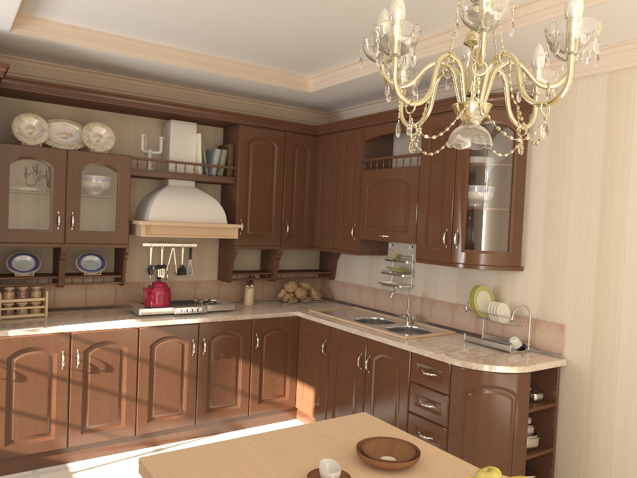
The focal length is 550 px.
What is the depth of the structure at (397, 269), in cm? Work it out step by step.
Edges: (414, 244), (391, 297)
Real size ≈ 42.5 cm
Size in the image = √((414 − 391)² + (297 − 244)²) = 58 px
Distance = focal length × real size / size in the image = 550 × 42.5 / 58 = 403.0 cm
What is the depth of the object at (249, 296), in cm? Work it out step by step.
Edges: (249, 285), (248, 305)
Real size ≈ 16.1 cm
Size in the image = √((249 − 248)² + (305 − 285)²) = 20 px
Distance = focal length × real size / size in the image = 550 × 16.1 / 20 = 442.8 cm
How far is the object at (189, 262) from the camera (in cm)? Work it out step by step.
Edges: (190, 247), (189, 275)
Real size ≈ 22.3 cm
Size in the image = √((190 − 189)² + (275 − 247)²) = 28 px
Distance = focal length × real size / size in the image = 550 × 22.3 / 28 = 438.0 cm
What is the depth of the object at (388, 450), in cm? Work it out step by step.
Edges: (361, 446), (415, 452)
Real size ≈ 17.1 cm
Size in the image = √((415 − 361)² + (452 − 446)²) = 54 px
Distance = focal length × real size / size in the image = 550 × 17.1 / 54 = 174.2 cm
